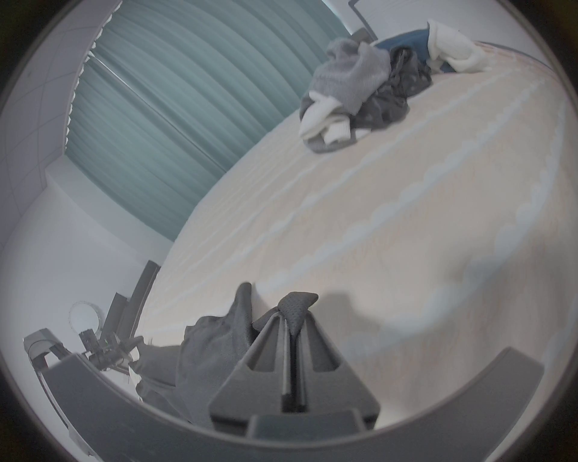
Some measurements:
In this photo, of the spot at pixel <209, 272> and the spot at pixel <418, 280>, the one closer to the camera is the spot at pixel <418, 280>.
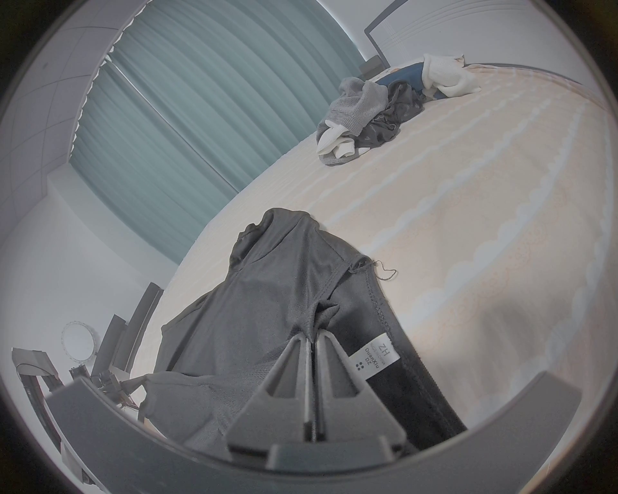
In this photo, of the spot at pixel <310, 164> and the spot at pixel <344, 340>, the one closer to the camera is the spot at pixel <344, 340>.
